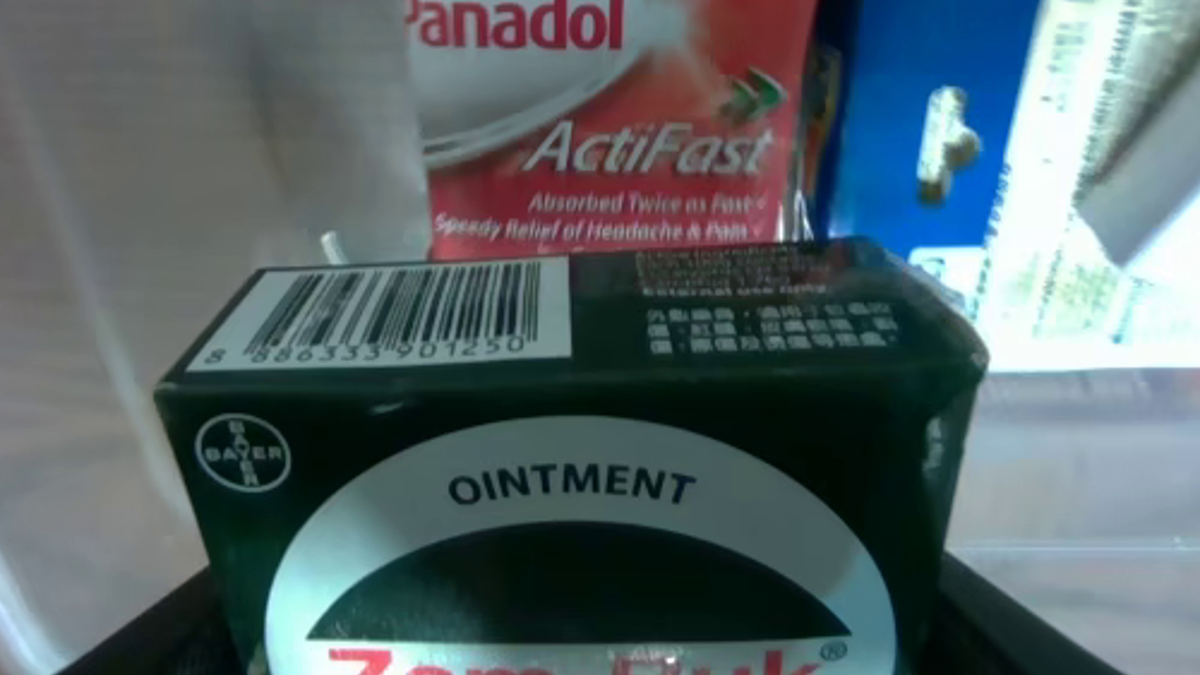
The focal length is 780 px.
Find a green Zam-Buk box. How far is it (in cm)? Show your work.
Pixel: (570, 476)
Edge pixels: (183, 474), (956, 474)
Size in the image = 956 − 183 = 773 px
Physical size ≈ 6.0 cm
Distance from the camera = focal length × physical size ÷ size in the image = 780 × 6.0 ÷ 773 = 6.1 cm
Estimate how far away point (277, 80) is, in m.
0.169
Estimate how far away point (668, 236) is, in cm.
13.1
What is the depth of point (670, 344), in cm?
6.1
